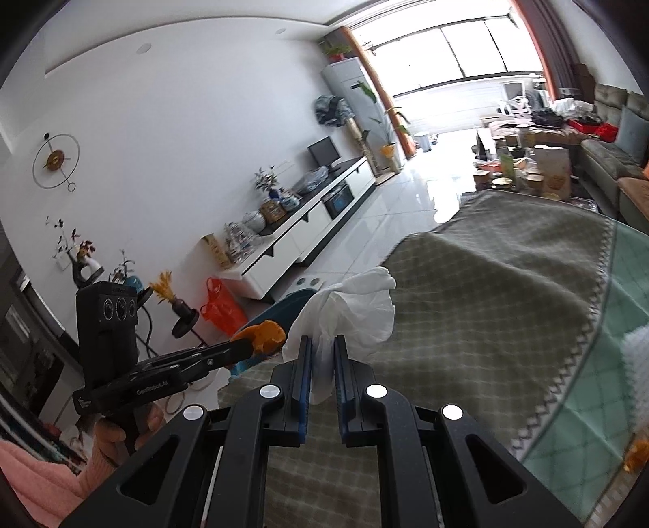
**Question:** Give me the range from the camera to the crumpled white tissue near x=353, y=309.
**Answer:** ~11.7 centimetres.

**Question:** Tell me how far into the scene the point at x=179, y=327 sits, measured from the camera.
**Answer:** ~135.2 centimetres.

**Question:** Camera distance of the point at x=425, y=436?
**Answer:** ~6.0 centimetres.

**Question:** From the camera, how far is the point at x=328, y=357?
**Answer:** ~11.2 centimetres.

**Question:** Distance of the point at x=339, y=321 from the lens?
**Answer:** ~11.5 centimetres.

